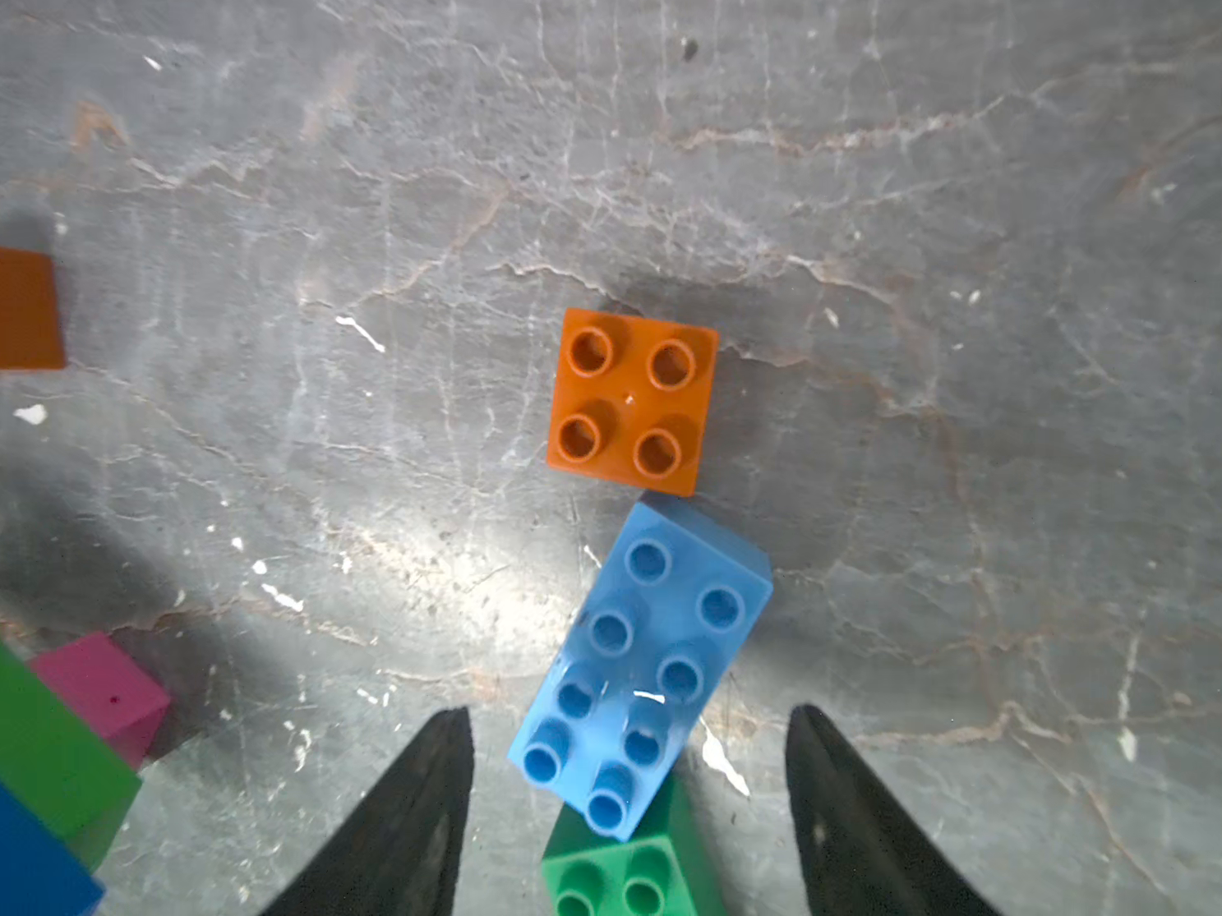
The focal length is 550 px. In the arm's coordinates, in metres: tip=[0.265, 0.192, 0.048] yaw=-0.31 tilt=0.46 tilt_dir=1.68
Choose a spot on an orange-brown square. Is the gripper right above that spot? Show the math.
Orange-brown square: at (632, 402)
Where the gripper would land: (649, 676)
Error right in the image ~ -0.003 m
Error up in the image ~ 0.053 m
Image right, in the arm's axes = (cos(yaw), sin(yaw)) = (cos(-0.31), sin(-0.31)) = (0.952, -0.305)
Image up, in the arm's axes = (-sin(yaw), cos(yaw)) = (0.305, 0.952)
Move = error right * image right + error up * image up = -0.003 * (0.952, -0.305) + 0.053 * (0.305, 0.952) = (0.013, 0.051) m
Goal = tip + move = (0.265, 0.192) + (0.013, 0.051) = (0.278, 0.243) m
Length of the move = sqrt(0.013**2 + 0.051**2) = 0.053 m
Lined up (within 0.02 m)? 0.053 >= 0.02, so no
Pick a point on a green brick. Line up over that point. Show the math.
Green brick: at (16, 725)
Where the gripper would land: (649, 676)
Error right in the image ~ -0.161 m
Error up in the image ~ -0.024 m
Image right, in the arm's axes = (cos(yaw), sin(yaw)) = (cos(-0.31), sin(-0.31)) = (0.952, -0.305)
Image up, in the arm's axes = (-sin(yaw), cos(yaw)) = (0.305, 0.952)
Move = error right * image right + error up * image up = -0.161 * (0.952, -0.305) + (-0.024) * (0.305, 0.952) = (-0.161, 0.026) m
Goal = tip + move = (0.265, 0.192) + (-0.161, 0.026) = (0.104, 0.218) m
Length of the move = sqrt((-0.161)**2 + 0.026**2) = 0.163 m
Already lined up (within 0.02 m)? 0.163 >= 0.02, so no
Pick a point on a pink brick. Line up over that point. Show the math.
Pink brick: at (108, 691)
Where the gripper would land: (649, 676)
Error right in the image ~ -0.159 m
Error up in the image ~ -0.026 m
Image right, in the arm's axes = (cos(yaw), sin(yaw)) = (cos(-0.31), sin(-0.31)) = (0.952, -0.305)
Image up, in the arm's axes = (-sin(yaw), cos(yaw)) = (0.305, 0.952)
Move = error right * image right + error up * image up = -0.159 * (0.952, -0.305) + (-0.026) * (0.305, 0.952) = (-0.159, 0.024) m
Goal = tip + move = (0.265, 0.192) + (-0.159, 0.024) = (0.106, 0.216) m
Length of the move = sqrt((-0.159)**2 + 0.024**2) = 0.161 m
Already lined up (within 0.02 m)? 0.161 >= 0.02, so no
